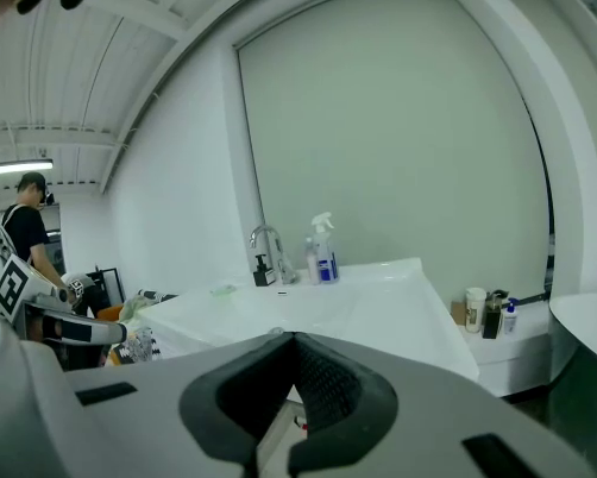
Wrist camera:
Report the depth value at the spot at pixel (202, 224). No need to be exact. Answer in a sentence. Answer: I'd say 105 cm.
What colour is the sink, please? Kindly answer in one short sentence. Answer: The sink is white.
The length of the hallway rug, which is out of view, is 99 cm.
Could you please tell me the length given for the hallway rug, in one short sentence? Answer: The hallway rug's length is given as 99 cm.
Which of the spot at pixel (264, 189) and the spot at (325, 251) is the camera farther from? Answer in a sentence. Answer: It would be the spot at pixel (264, 189).
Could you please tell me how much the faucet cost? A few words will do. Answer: Sorry, the photo can't show that.
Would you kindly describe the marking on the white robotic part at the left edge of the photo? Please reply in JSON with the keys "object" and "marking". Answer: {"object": "white robotic part at the left edge", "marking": "black and white square marker pattern"}
